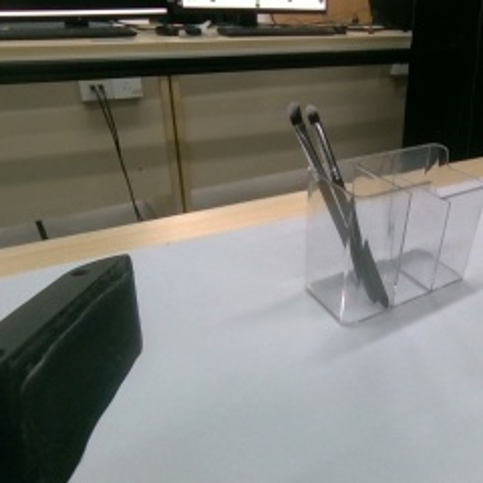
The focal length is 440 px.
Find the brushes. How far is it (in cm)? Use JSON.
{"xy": [333, 196], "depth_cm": 27.9}
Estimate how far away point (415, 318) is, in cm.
31.8
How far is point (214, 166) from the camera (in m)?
1.56
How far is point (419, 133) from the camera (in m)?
1.47
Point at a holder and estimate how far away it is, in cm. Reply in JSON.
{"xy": [393, 230], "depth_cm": 28.6}
